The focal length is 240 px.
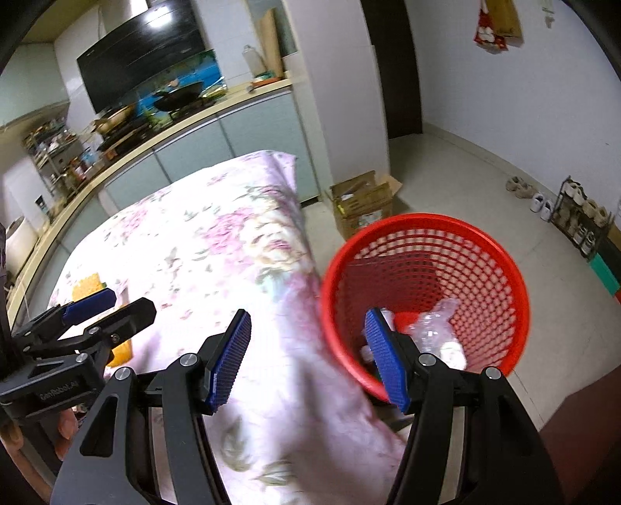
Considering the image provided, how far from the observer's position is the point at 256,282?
0.695ft

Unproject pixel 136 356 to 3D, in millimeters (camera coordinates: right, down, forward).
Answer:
(-183, 107, 188)

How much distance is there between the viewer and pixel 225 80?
1202mm

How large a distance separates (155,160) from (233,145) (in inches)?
16.14

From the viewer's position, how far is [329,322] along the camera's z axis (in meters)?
0.190

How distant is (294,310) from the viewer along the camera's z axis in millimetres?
191

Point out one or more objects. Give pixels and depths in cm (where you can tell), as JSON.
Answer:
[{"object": "box", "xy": [363, 206], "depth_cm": 102.5}, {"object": "red mesh basket", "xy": [485, 249]}]

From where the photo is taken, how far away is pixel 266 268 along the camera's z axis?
8.84 inches

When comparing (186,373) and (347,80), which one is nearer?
(186,373)

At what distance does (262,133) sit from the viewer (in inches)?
41.88

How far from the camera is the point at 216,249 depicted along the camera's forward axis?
266 millimetres

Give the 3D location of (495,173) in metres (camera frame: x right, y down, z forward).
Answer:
(1.370, -0.597, 1.277)

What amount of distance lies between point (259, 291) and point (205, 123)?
1073 millimetres

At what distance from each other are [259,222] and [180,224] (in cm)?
15.5

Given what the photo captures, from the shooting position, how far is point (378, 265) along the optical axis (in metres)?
0.277

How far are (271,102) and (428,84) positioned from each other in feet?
5.229

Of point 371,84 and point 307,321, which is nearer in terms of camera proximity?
point 307,321

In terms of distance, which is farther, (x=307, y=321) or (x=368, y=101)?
(x=368, y=101)
